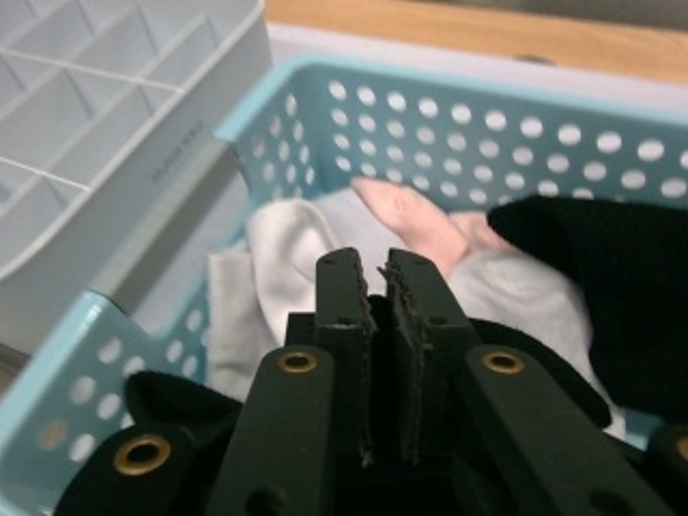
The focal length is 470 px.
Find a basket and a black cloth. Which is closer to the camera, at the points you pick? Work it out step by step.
Basket: at (486, 145), depth ≈ 21.1 cm
Black cloth: at (654, 261), depth ≈ 17.3 cm
Depths: 17.3 < 21.1
Answer: black cloth
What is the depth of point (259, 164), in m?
0.212
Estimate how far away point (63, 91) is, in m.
0.296
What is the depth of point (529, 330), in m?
0.181
